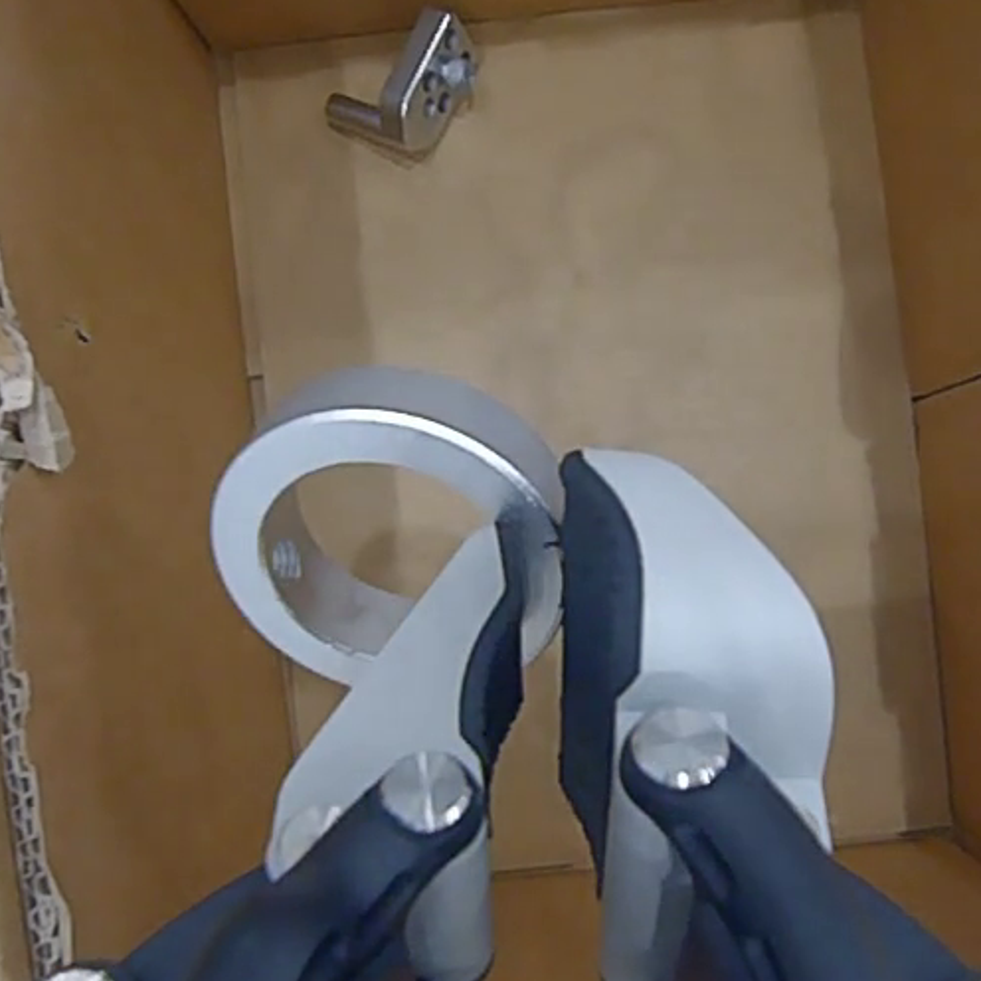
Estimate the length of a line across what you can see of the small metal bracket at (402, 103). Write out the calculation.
Real size ≈ 4.5 cm
Opposite edges: (363, 140), (469, 42)
Size in pixels = √((469 - 363)² + (140 - 42)²) = 144 px
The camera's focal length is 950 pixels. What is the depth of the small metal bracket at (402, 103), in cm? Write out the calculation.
Distance = focal length × real size / size in pixels = 950 × 4.5 / 144 = 29.7 cm
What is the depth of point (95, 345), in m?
0.21
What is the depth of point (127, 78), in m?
0.24
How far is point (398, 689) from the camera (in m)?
0.10
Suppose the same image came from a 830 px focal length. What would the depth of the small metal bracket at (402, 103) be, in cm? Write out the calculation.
Distance = focal length × real size / size in pixels = 830 × 4.5 / 144 = 25.9 cm
